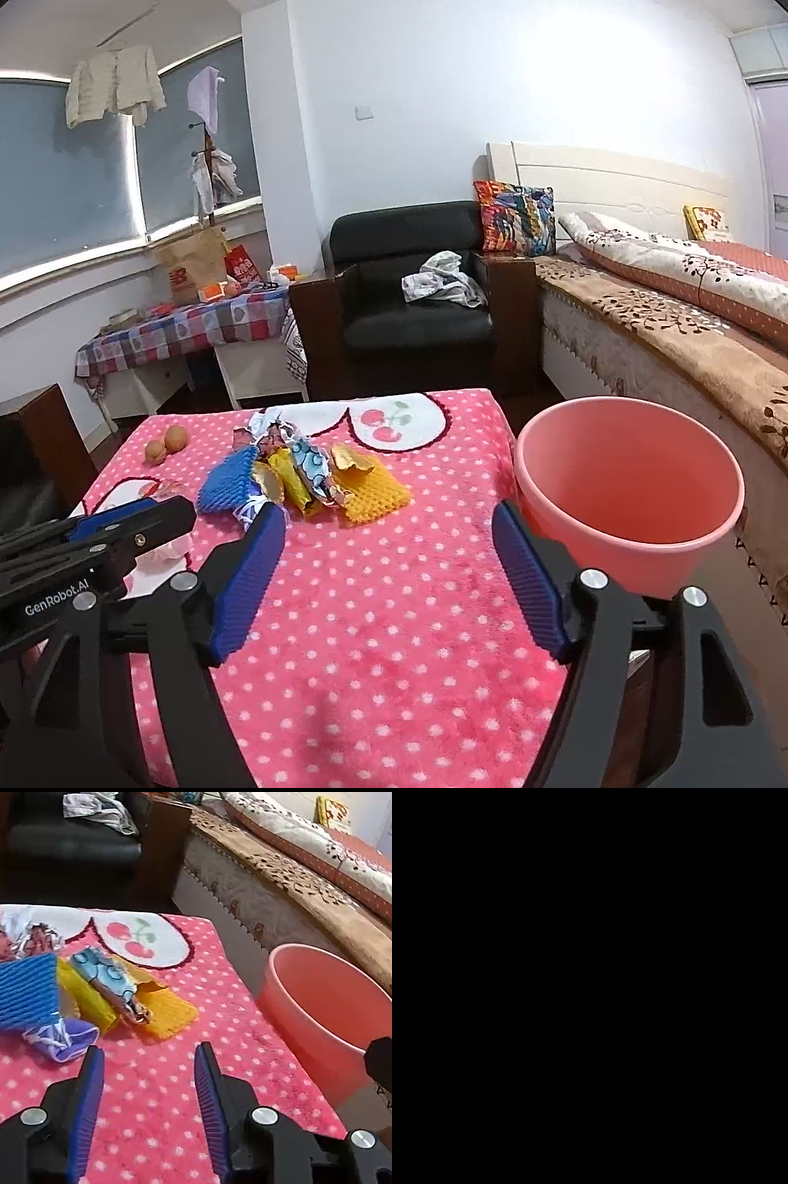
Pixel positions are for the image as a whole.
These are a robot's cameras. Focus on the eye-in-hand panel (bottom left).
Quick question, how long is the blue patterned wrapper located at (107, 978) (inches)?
3.4 inches
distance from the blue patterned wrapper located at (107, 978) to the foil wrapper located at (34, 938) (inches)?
3.5 inches
